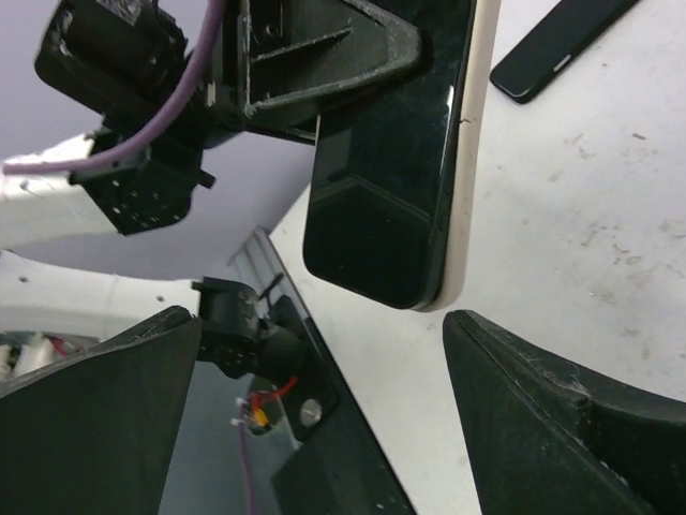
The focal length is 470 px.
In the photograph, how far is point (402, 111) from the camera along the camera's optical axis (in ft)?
0.544

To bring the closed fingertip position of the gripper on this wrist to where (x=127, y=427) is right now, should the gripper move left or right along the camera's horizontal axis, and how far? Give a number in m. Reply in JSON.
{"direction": "left", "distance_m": 0.037}

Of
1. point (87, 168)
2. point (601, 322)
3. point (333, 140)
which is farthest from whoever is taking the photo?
point (601, 322)

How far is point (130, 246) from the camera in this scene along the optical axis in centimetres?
72.8

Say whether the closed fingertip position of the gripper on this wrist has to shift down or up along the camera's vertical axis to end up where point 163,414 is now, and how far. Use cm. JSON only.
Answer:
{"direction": "down", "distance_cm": 2.2}

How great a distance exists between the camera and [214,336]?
461 millimetres

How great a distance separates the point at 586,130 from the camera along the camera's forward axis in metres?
0.423

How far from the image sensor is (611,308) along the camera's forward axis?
1.127ft

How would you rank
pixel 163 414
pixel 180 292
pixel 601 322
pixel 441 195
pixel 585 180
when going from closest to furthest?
pixel 163 414
pixel 441 195
pixel 601 322
pixel 585 180
pixel 180 292

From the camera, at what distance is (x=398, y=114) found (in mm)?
167

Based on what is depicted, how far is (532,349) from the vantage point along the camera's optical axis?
0.340ft

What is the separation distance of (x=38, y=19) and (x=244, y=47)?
0.504 meters

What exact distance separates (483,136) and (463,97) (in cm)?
39.0

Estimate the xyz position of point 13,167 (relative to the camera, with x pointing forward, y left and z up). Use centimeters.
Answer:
(31.7, 23.2, 6.3)

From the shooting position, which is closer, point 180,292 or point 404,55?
point 404,55

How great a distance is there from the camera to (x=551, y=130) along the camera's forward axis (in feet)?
1.480

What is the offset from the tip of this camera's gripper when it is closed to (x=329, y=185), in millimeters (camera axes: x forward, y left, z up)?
(44, -2, 48)

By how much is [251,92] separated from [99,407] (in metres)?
0.150

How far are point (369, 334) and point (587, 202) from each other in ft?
0.807

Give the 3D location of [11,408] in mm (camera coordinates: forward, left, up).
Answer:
(65, 48, -22)

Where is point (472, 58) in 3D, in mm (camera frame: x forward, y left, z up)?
(147, -41, 63)

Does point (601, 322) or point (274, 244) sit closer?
point (601, 322)

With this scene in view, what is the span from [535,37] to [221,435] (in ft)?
2.002

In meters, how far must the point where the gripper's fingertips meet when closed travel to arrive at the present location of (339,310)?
0.411

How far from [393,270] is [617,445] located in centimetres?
10.9

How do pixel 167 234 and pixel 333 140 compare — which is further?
pixel 167 234

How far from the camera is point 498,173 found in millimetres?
474
